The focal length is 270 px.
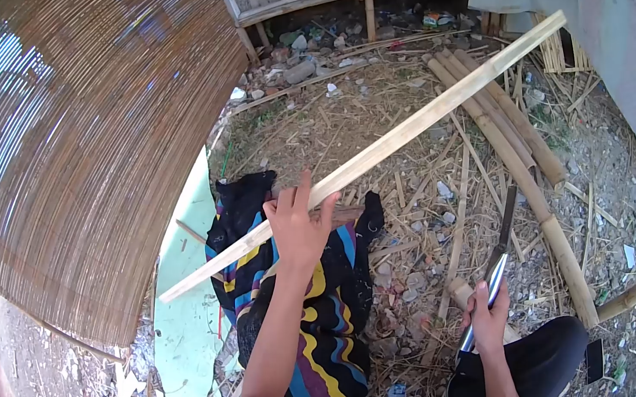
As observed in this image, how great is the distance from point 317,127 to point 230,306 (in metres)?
0.970

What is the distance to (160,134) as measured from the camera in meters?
1.107

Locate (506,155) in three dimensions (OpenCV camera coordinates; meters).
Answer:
(0.790, -0.162, 0.897)

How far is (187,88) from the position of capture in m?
1.197

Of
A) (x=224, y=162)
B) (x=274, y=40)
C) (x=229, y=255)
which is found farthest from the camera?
(x=274, y=40)

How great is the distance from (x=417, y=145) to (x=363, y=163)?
879mm

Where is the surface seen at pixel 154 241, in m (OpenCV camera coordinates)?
(-0.826, 0.233, 1.145)

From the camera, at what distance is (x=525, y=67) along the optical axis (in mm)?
1193

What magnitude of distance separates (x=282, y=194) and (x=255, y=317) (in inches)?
8.83

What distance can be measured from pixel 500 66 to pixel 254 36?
230.5 centimetres

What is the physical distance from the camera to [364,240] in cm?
90.0

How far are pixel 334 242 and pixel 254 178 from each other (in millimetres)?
568

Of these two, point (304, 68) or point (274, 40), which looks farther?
point (274, 40)

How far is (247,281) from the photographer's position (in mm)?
973

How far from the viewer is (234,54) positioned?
153.3cm

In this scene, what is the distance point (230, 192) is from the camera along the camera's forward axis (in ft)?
3.854

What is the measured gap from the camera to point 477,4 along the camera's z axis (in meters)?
1.163

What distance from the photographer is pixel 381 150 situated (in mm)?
347

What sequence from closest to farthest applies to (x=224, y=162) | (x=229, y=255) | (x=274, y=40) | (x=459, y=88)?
(x=459, y=88), (x=229, y=255), (x=224, y=162), (x=274, y=40)

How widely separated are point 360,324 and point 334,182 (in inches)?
23.13

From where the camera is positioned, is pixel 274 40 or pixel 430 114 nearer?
pixel 430 114

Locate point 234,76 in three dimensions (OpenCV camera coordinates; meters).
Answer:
(-0.573, -0.808, 1.581)

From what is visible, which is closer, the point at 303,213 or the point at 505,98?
the point at 303,213
